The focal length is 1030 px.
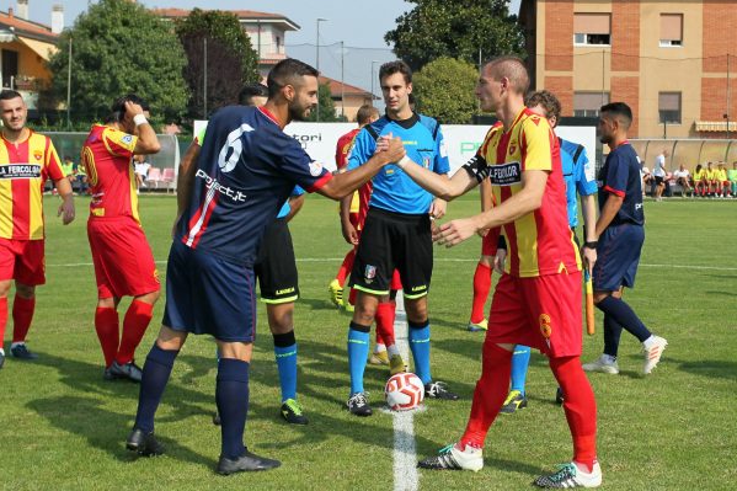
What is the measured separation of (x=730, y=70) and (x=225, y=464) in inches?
2183

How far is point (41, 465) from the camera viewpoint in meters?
5.94

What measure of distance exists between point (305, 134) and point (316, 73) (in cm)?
3420

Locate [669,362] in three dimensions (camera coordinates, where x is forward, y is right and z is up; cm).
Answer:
(900, 262, -102)

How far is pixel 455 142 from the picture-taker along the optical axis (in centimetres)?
3909

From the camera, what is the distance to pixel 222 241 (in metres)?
5.79

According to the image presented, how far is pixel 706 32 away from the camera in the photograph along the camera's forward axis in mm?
57754

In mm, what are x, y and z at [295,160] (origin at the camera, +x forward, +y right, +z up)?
(5730, -402, 470)

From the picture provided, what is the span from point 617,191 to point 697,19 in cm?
5371

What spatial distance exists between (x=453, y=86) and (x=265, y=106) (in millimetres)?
47510

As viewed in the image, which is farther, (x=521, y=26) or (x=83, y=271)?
(x=521, y=26)

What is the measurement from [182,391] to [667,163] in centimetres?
4248

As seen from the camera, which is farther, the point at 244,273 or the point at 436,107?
the point at 436,107

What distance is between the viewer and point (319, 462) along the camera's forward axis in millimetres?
6001

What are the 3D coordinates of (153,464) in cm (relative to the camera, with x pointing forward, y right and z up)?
(596, -124, -126)

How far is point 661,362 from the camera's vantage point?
8.99 metres

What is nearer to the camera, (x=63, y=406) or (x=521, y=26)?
(x=63, y=406)

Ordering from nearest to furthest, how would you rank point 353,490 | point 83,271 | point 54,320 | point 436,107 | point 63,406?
point 353,490
point 63,406
point 54,320
point 83,271
point 436,107

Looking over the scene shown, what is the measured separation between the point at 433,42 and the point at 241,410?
178 feet

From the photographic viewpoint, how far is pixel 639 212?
337 inches

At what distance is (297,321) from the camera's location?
37.3ft

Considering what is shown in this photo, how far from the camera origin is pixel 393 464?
5.97 meters

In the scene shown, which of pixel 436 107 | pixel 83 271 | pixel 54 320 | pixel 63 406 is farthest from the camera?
pixel 436 107
